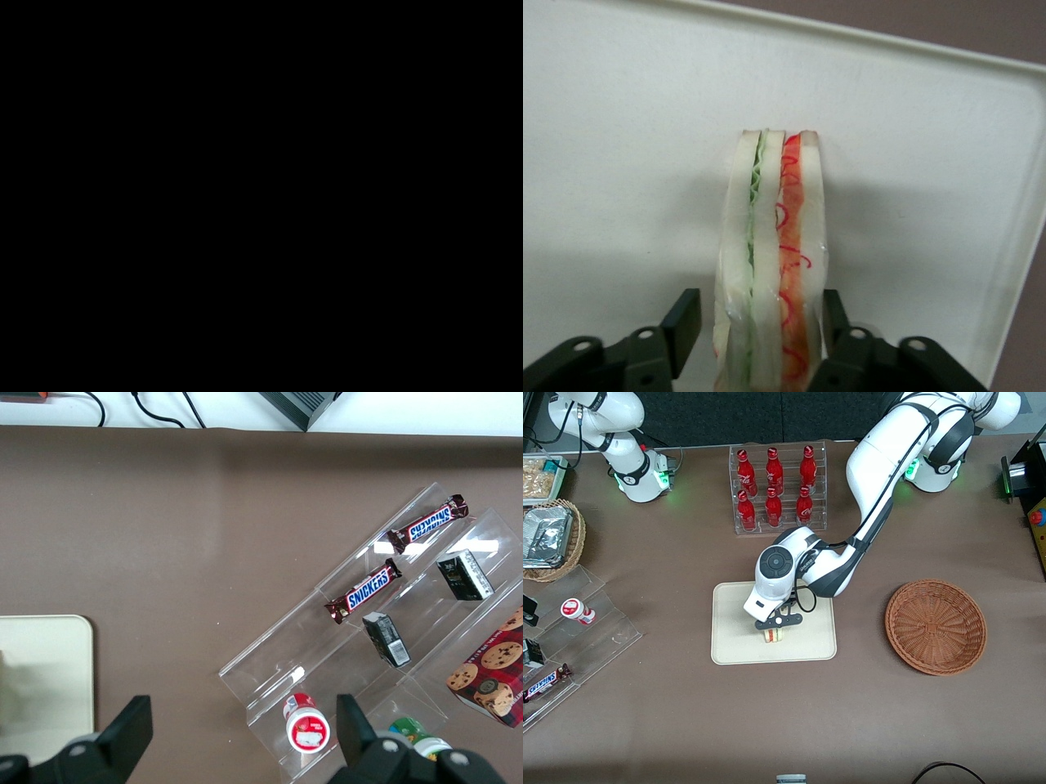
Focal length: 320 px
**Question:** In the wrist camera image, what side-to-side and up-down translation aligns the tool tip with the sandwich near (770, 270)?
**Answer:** 0.2 inches right; 1.0 inches up

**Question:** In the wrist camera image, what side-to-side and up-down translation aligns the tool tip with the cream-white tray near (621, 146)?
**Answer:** 3.5 inches left; 3.1 inches up

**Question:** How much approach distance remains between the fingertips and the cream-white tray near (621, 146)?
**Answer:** approx. 1.6 inches

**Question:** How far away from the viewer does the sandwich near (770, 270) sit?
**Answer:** approx. 5.5 inches

